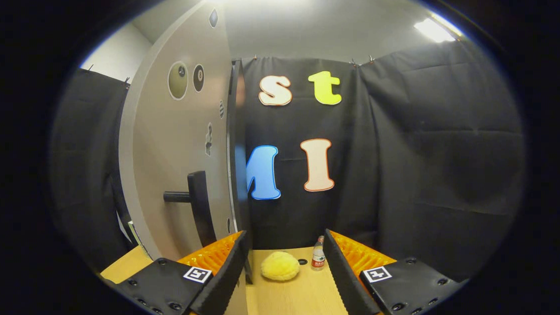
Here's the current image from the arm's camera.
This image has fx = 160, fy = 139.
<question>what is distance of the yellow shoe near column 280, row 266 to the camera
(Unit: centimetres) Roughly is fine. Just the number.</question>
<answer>54</answer>
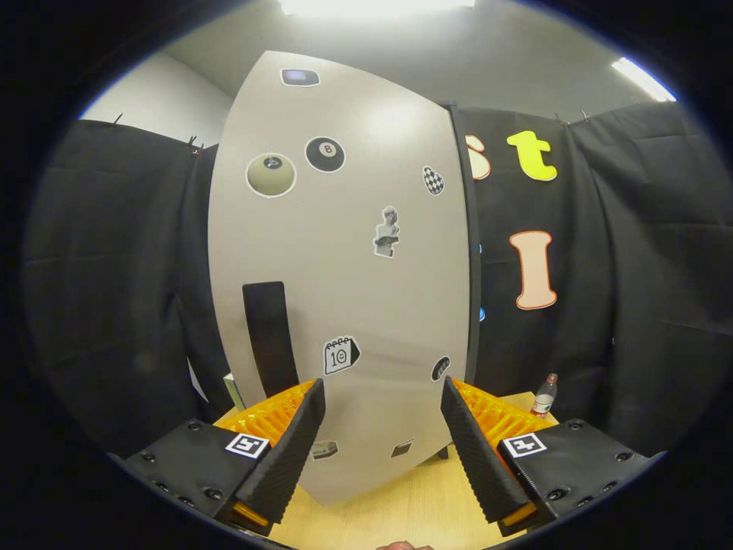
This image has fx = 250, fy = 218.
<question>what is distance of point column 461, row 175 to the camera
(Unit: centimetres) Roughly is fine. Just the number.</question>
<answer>36</answer>
